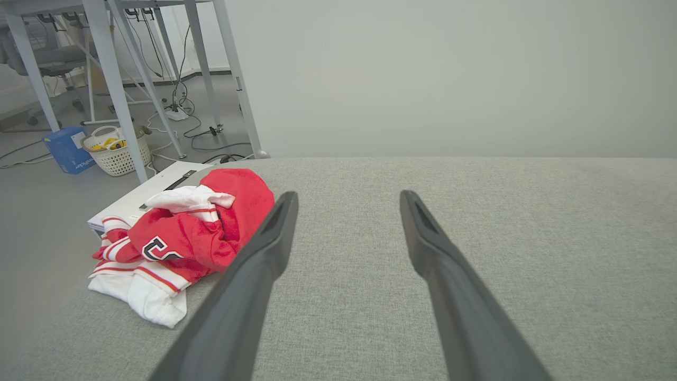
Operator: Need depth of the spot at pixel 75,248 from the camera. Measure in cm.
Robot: 82.7
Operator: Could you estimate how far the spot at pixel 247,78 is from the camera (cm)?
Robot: 64.4
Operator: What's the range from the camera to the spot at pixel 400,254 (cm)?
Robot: 27.2
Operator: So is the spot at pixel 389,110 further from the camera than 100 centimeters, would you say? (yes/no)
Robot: no
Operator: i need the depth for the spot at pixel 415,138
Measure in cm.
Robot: 66.4
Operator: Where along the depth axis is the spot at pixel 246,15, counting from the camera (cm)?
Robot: 56.0
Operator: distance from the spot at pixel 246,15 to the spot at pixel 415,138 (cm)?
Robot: 48.9
